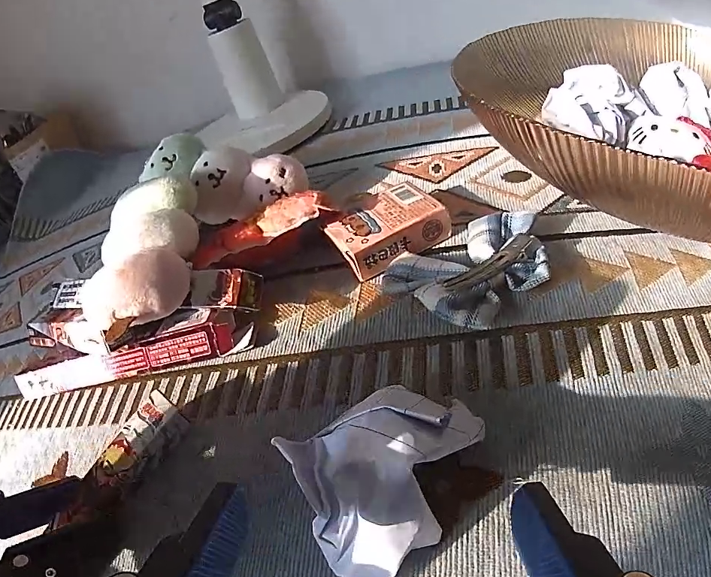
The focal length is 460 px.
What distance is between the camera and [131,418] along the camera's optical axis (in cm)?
19.2

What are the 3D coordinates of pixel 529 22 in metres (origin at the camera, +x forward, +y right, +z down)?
(0.402, 0.172, -0.286)

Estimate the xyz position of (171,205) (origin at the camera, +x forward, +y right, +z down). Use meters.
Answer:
(0.238, -0.100, -0.048)

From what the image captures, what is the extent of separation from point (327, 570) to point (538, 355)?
0.114 m

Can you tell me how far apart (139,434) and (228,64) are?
0.354 metres

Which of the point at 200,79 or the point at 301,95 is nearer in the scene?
the point at 301,95

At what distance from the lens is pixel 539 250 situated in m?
0.198

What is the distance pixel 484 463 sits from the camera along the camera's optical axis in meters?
0.146

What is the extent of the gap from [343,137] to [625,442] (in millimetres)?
316

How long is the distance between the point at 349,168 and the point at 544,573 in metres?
0.292

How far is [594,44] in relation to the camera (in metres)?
0.296

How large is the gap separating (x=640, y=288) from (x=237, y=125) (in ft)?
1.275

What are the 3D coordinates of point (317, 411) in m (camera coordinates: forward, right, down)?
(0.182, -0.016, 0.049)

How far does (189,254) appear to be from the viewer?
22.6cm

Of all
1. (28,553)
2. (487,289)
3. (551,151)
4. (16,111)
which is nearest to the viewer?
(28,553)

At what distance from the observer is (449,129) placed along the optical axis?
0.337 metres

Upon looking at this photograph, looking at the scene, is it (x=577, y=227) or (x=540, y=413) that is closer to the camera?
(x=540, y=413)

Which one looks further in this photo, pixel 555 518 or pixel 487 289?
pixel 487 289

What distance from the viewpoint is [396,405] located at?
14.0cm

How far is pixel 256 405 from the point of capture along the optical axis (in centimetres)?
19.4

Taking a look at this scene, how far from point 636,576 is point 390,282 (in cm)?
16.0

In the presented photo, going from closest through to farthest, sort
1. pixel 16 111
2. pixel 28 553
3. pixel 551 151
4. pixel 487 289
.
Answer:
pixel 28 553
pixel 551 151
pixel 487 289
pixel 16 111

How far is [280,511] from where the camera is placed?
154 millimetres
